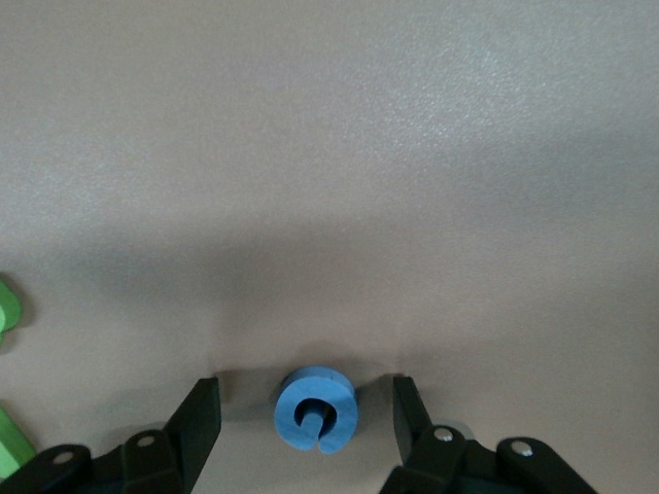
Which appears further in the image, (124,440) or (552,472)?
(124,440)

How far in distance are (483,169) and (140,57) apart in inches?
4.95

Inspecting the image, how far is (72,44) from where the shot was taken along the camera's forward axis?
5.32 inches

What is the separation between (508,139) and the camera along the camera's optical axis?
14.0cm

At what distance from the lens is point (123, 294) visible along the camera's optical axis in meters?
0.15

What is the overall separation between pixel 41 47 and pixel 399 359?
6.63 inches

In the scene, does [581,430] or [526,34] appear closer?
[526,34]

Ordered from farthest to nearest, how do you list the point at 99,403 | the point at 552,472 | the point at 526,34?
the point at 99,403
the point at 526,34
the point at 552,472

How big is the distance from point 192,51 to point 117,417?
0.14 meters

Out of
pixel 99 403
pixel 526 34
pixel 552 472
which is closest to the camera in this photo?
pixel 552 472

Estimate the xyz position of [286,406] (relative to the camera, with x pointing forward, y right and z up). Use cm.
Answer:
(14.7, -1.7, -5.8)

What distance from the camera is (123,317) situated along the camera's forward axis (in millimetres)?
150

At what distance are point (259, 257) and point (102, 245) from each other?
0.192 feet

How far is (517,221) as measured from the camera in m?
0.14

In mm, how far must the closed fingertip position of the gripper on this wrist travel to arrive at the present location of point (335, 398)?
22

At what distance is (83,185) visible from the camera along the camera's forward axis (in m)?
0.14

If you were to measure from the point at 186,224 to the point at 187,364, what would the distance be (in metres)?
0.05

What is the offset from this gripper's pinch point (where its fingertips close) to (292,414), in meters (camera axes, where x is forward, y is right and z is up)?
(-0.016, -0.004, -0.002)

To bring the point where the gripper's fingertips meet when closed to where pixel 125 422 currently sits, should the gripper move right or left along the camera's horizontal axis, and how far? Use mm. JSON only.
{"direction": "left", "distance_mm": 71}

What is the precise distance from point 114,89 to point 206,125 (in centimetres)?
3.4

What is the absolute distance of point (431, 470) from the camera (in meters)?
0.09

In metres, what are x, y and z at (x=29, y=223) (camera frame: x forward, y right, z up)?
(0.145, -0.111, 0.009)

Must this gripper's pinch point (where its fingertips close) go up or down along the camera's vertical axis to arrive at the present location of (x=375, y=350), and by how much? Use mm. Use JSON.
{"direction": "up", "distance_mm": 21}

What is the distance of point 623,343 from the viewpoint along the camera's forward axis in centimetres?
15.2

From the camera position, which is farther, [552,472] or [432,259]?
[432,259]

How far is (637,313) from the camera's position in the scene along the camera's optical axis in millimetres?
150

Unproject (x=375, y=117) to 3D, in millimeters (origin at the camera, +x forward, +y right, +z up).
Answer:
(139, 15, 46)
